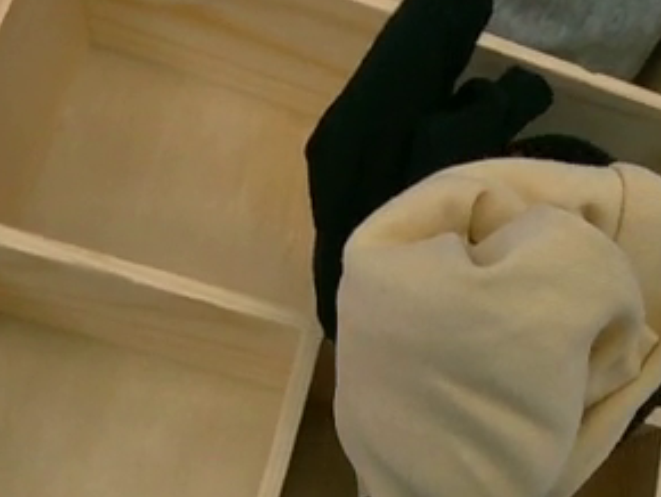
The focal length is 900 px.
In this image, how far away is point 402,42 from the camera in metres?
0.156

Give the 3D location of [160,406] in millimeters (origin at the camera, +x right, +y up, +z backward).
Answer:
(-38, -36, -207)

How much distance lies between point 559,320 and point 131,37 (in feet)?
0.517

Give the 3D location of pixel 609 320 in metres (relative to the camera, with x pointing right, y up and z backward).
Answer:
(0.037, -0.009, -0.115)

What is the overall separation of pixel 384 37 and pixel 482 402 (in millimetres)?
72

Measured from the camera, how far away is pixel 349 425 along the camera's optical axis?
0.125 m

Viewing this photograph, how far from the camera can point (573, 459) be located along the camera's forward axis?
12.4cm

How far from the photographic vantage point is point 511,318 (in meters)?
0.109

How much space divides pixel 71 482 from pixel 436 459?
0.362ft

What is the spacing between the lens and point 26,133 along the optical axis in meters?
0.214

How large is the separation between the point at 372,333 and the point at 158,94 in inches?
5.43

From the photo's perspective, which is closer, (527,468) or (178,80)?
(527,468)

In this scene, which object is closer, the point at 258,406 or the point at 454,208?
the point at 454,208

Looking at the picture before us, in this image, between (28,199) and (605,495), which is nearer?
(605,495)

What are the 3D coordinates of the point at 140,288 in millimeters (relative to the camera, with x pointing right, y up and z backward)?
(-34, -8, -172)

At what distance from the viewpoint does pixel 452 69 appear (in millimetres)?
159

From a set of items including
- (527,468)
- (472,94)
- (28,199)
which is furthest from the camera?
(28,199)

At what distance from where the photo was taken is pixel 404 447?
0.387 ft

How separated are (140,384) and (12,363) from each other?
2.7 cm

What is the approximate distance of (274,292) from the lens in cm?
22.2

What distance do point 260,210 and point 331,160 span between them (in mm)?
79

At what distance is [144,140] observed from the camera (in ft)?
0.764

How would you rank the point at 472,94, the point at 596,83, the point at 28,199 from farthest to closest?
the point at 28,199 > the point at 596,83 > the point at 472,94
